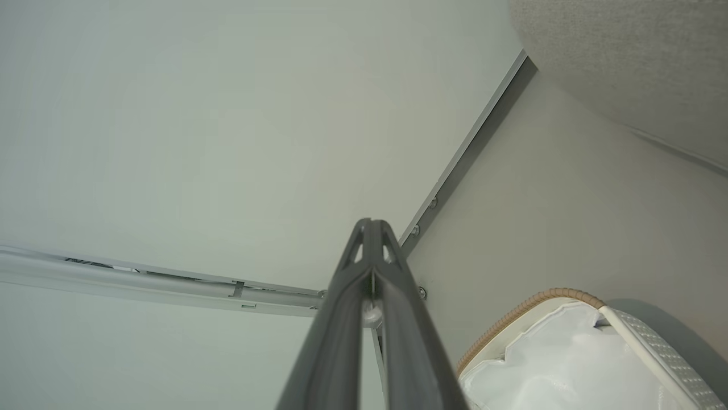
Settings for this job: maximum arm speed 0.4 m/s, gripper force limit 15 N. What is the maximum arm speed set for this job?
The maximum arm speed is set to 0.4 m/s.
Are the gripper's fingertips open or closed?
Closed
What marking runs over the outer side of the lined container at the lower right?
It has rows of small, light, dash-like marks on a greyish background.
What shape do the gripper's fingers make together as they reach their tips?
A narrow, pointed wedge
Compute the depth of point (x=616, y=247) in camera coordinates.
398 mm
